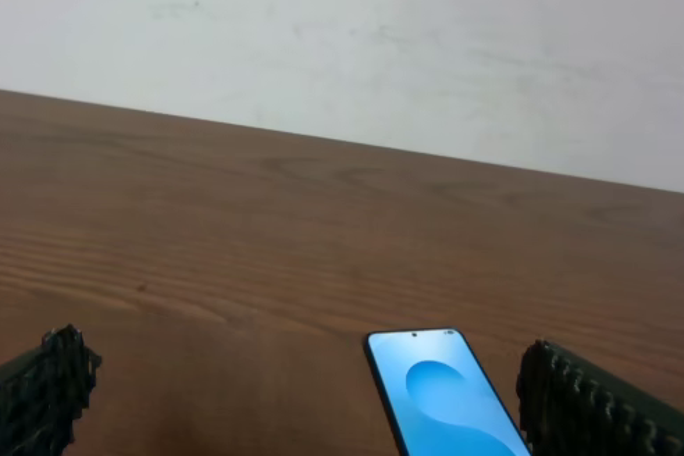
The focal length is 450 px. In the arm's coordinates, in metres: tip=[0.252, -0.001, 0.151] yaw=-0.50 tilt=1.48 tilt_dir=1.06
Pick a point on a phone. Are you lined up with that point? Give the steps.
Phone: at (448, 414)
Where the gripper would land if it went straight down: below the picture
Gap right in the picture ≈ 0.111 m
Gap up in the picture ≈ 0.103 m
Picture right, in the arm's axes = (cos(yaw), sin(yaw)) = (cos(-0.50), sin(-0.50)) = (0.878, -0.479)
Picture up, in the arm's axes = (-sin(yaw), cos(yaw)) = (0.479, 0.878)
Move = gap right * picture right + gap up * picture up = 0.111 * (0.878, -0.479) + 0.103 * (0.479, 0.878) = (0.147, 0.037) m
New position = tip + move = (0.252, -0.001) + (0.147, 0.037) = (0.399, 0.036) m
Length of the move = sqrt(0.147^2 + 0.037^2) = 0.152 m
Lined up (within 0.02 m)? 0.152 >= 0.02, so no
